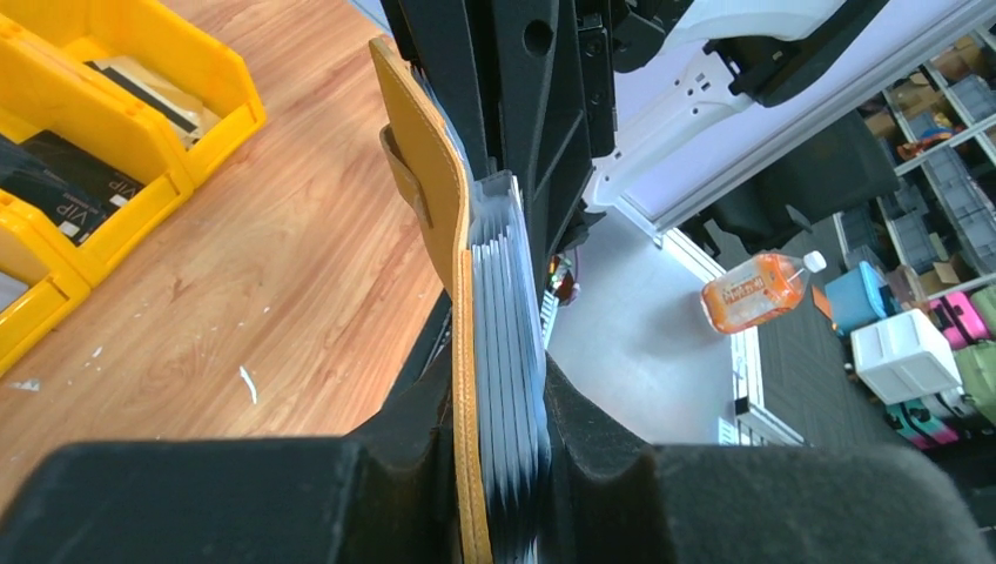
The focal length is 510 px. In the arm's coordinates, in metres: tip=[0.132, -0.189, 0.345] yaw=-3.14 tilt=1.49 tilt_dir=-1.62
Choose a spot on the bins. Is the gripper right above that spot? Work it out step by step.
Bins: pixel (177, 176)
Spot straight below the gripper: (263, 518)
Gap right in the picture ≈ -0.148 m
Gap up in the picture ≈ 0.240 m
Picture right, in the arm's axes = (cos(yaw), sin(yaw)) = (cos(-3.14), sin(-3.14)) = (-1.000, -0.002)
Picture up, in the arm's axes = (-sin(yaw), cos(yaw)) = (0.002, -1.000)
Move = gap right × picture right + gap up × picture up = -0.148 × (-1.000, -0.002) + 0.240 × (0.002, -1.000) = (0.148, -0.240) m
Goal = tip + move = (0.132, -0.189) + (0.148, -0.240) = (0.280, -0.429) m
Distance to move = √(0.148² + (-0.240)²) = 0.282 m
Lined up (within 0.02 m)? 0.282 ≥ 0.02, so no
